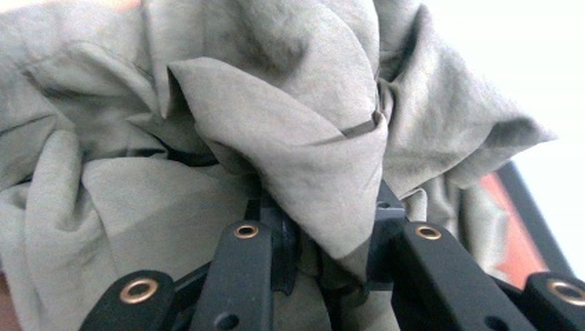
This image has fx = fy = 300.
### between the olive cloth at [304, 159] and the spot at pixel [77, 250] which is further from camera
The spot at pixel [77, 250] is further.

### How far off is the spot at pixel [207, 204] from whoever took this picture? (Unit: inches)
Its depth is about 4.6 inches.

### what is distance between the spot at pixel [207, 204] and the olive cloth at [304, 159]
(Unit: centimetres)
About 6.0 centimetres apart.

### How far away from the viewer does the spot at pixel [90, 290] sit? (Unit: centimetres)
9.5 centimetres.

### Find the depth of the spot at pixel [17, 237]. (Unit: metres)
It's roughly 0.093 metres from the lens.

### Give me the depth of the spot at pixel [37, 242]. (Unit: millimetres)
Maybe 90 millimetres.

